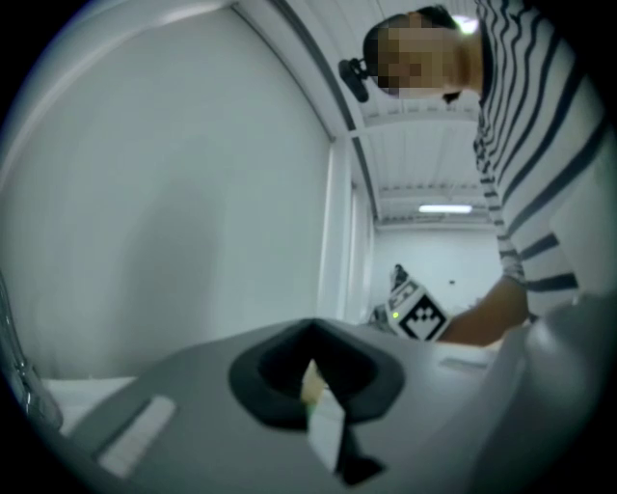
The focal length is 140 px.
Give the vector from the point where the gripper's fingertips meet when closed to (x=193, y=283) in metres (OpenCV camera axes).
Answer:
(-0.375, 0.061, 0.265)

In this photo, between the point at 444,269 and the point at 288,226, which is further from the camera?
the point at 444,269

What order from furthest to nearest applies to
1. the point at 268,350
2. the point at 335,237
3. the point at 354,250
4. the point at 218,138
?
the point at 354,250 > the point at 335,237 > the point at 218,138 > the point at 268,350

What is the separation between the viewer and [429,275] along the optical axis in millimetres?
3220

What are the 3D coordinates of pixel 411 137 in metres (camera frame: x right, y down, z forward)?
(1.342, -1.464, 1.450)

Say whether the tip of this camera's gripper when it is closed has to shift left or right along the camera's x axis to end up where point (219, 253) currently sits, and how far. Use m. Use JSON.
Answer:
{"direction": "left", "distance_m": 0.328}

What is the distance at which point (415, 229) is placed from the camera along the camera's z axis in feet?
11.81

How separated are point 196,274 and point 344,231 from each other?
1.07 meters

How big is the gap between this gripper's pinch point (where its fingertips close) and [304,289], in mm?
894

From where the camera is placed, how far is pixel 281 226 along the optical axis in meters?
0.76

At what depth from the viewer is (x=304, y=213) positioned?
96.2cm

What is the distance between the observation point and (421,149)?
1572 mm

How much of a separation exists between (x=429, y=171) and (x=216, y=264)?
3.11 m

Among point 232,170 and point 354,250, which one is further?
point 354,250

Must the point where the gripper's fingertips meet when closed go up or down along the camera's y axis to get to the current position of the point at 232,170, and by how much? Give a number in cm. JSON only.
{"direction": "up", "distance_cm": 35.0}

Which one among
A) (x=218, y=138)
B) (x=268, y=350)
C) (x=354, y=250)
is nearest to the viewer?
(x=268, y=350)

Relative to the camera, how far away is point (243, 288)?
54.9 cm

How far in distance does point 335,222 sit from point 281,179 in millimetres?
633

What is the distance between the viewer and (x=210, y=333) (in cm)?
40.9

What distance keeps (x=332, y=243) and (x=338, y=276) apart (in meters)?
0.28

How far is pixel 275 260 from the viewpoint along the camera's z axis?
721 millimetres

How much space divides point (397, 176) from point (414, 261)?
2400mm

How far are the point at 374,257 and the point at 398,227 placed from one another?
3.544 ft

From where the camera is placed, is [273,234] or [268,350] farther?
[273,234]

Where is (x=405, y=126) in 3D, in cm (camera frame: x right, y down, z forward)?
(104.9, -133.3, 117.6)

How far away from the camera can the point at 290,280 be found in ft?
2.74

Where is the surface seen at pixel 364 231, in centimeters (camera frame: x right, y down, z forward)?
(84.6, -24.3, 220.1)
